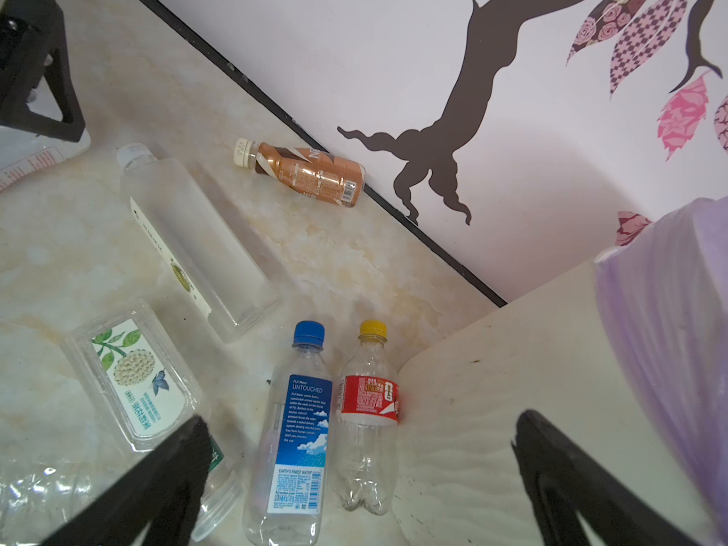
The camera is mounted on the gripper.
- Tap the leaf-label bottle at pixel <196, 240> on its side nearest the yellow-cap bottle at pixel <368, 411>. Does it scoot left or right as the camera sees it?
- left
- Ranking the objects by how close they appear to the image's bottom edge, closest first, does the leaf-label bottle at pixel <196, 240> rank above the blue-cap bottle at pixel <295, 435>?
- no
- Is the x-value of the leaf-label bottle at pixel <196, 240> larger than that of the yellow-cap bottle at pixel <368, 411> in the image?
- no
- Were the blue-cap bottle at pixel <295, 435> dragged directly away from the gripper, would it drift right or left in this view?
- left
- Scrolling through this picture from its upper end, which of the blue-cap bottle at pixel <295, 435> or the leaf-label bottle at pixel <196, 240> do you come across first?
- the leaf-label bottle
